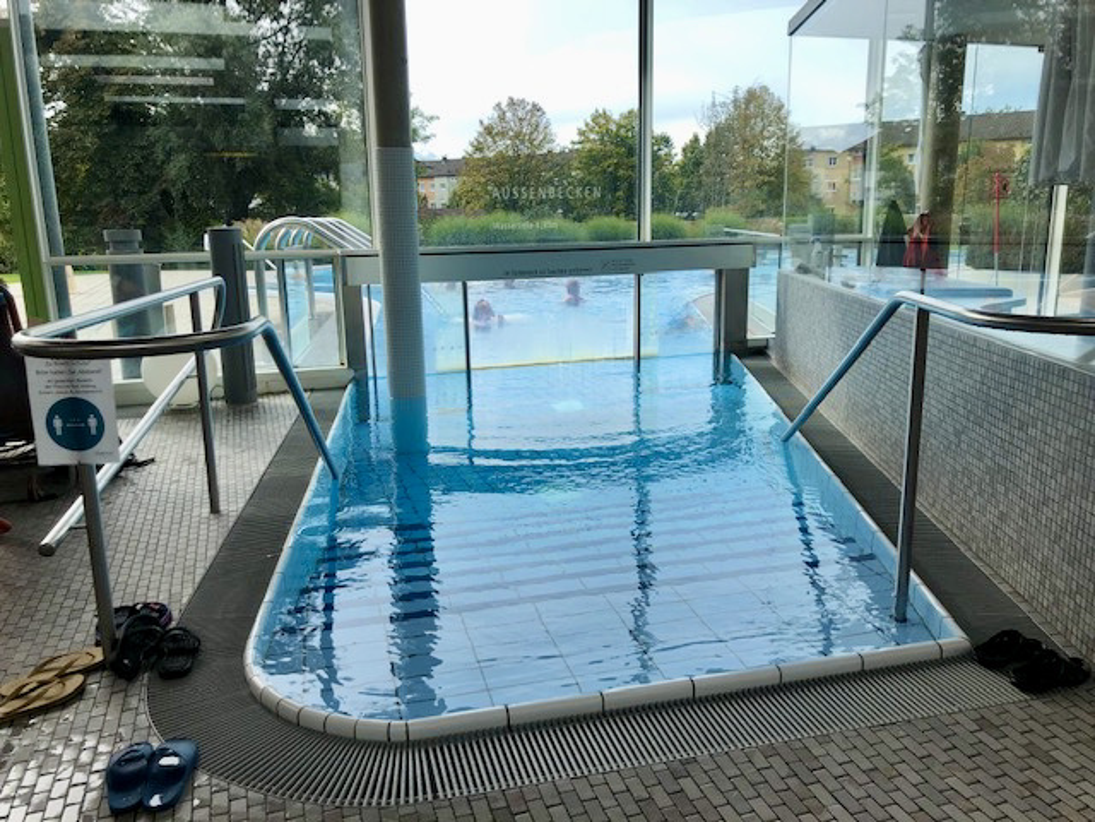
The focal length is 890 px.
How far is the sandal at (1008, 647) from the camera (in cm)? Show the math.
Edge pixels: (981, 665), (1039, 640)
Physical size ≈ 18.4 cm
Apparent size = sqrt((1039 - 981)^2 + (665 - 640)^2) = 63 px
Distance from the camera = focal length * physical size / apparent size = 890 * 18.4 / 63 = 259.9 cm
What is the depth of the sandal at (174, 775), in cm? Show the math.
Edge pixels: (178, 739), (162, 811)
Physical size ≈ 17.2 cm
Apparent size = sqrt((178 - 162)^2 + (811 - 739)^2) = 74 px
Distance from the camera = focal length * physical size / apparent size = 890 * 17.2 / 74 = 206.9 cm
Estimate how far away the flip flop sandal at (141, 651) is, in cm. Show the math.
Edge pixels: (150, 615), (120, 678)
Physical size ≈ 21.3 cm
Apparent size = sqrt((150 - 120)^2 + (678 - 615)^2) = 70 px
Distance from the camera = focal length * physical size / apparent size = 890 * 21.3 / 70 = 270.8 cm
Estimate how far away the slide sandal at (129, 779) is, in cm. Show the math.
Edge pixels: (134, 743), (118, 815)
Physical size ≈ 17.3 cm
Apparent size = sqrt((134 - 118)^2 + (815 - 743)^2) = 74 px
Distance from the camera = focal length * physical size / apparent size = 890 * 17.3 / 74 = 208.1 cm
